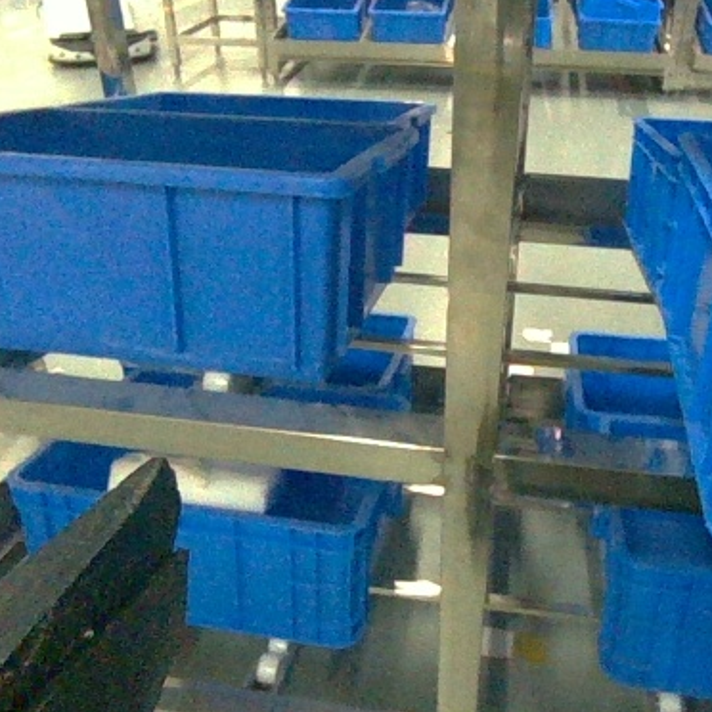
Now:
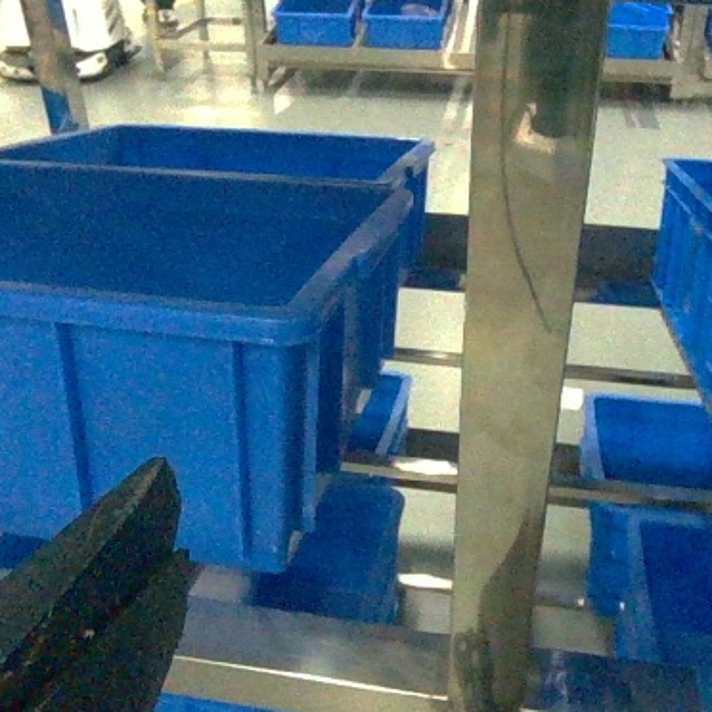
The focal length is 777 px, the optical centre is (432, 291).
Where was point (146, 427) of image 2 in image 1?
[225, 267]
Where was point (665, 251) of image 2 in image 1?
[632, 193]
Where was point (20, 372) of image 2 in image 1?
[134, 227]
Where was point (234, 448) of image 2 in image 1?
[290, 279]
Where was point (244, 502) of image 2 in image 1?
[295, 322]
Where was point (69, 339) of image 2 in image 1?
[172, 200]
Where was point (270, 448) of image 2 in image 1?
[315, 281]
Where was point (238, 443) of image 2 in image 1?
[292, 275]
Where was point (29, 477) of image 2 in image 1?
[136, 311]
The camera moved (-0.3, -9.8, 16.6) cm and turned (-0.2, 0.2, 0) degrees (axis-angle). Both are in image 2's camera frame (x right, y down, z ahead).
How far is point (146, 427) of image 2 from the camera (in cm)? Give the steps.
In image 1: (225, 267)
Lens distortion: small
With the camera's turn undone = (225, 267) rotated by (0.2, -0.2, 0) degrees = (222, 264)
Shift in y = 264 - 427 = -163 px
Pixels from centre = 264 - 291 = -27 px
Depth = (focal length * move down - pixels from centre * move ahead) / shift = (777 * (-9.8) - (-27) * 16.6) / (-163) = (-7614.6 - (-448.2)) / (-163) = -7166.4 / (-163) = 44.0 cm
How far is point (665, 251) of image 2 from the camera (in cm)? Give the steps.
In image 1: (632, 193)
Lens distortion: small
With the camera's turn undone = (632, 193) rotated by (0.2, -0.2, 0) degrees = (629, 190)
Shift in y = 190 - 251 = -61 px
Pixels from centre = 190 - 291 = -101 px
Depth = (focal length * move down - pixels from centre * move ahead) / shift = (777 * (-9.8) - (-101) * 16.6) / (-61) = (-7614.6 - (-1676.6)) / (-61) = -5938 / (-61) = 97.3 cm
